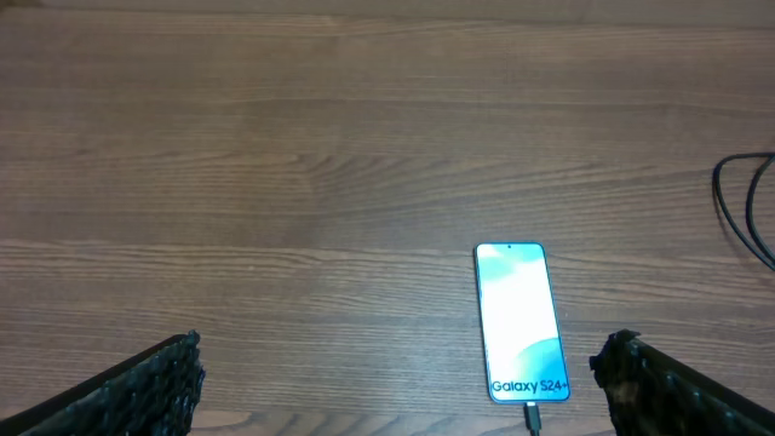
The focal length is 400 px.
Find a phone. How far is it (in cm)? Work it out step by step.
Location: (521, 331)
Edges: (513, 242), (531, 401)
Span in pixels = √((531 − 513)² + (401 − 242)²) = 160 px
Real span ≈ 15.6 cm
Distance from the camera = focal length × real span / span in pixels = 400 × 15.6 / 160 = 39.0 cm
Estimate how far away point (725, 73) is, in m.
0.550
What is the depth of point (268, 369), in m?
0.375
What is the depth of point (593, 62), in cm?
55.6
